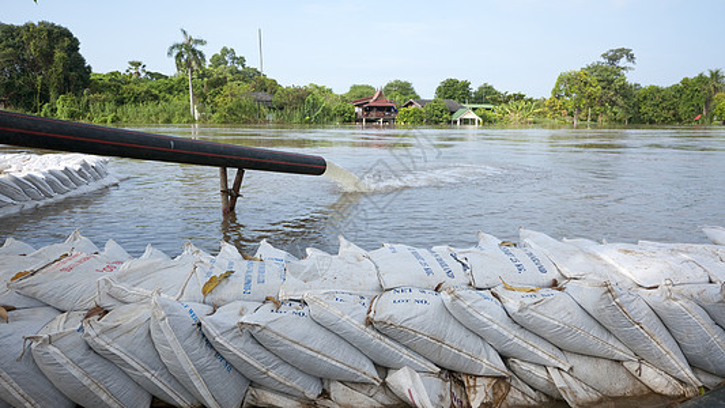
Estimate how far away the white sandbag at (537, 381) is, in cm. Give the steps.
Edge pixels: (505, 362), (558, 390)
Physical size: about 28.0 cm
Size in the image = sqrt((558 - 505)^2 + (390 - 362)^2) = 60 px
Focal length: about 480 px
Depth = focal length * physical size / size in the image = 480 * 28.0 / 60 = 224.0 cm
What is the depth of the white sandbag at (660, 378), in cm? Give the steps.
Edge pixels: (621, 362), (690, 396)
Physical size: about 37.3 cm
Size in the image = sqrt((690 - 621)^2 + (396 - 362)^2) = 77 px
Depth = focal length * physical size / size in the image = 480 * 37.3 / 77 = 232.5 cm
